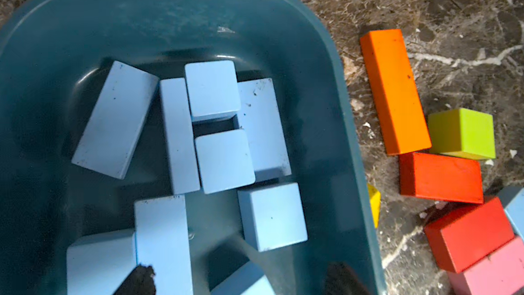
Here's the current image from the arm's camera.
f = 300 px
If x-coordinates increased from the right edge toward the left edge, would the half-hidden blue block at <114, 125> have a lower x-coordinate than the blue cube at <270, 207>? no
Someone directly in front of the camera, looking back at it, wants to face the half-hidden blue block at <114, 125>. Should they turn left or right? right
